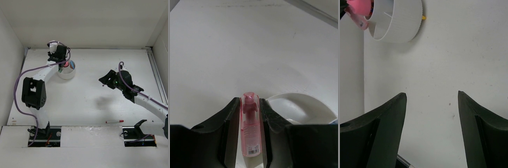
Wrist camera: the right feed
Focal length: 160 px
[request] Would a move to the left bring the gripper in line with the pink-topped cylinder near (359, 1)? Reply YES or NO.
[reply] YES
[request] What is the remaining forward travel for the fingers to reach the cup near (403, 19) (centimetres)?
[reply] About 23.6 centimetres, forward only.
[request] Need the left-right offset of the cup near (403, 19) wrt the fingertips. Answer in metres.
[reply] For the cup near (403, 19): 0.069 metres to the left.
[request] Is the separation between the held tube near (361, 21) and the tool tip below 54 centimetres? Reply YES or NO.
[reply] YES
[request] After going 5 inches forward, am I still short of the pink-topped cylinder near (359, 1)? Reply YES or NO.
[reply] YES
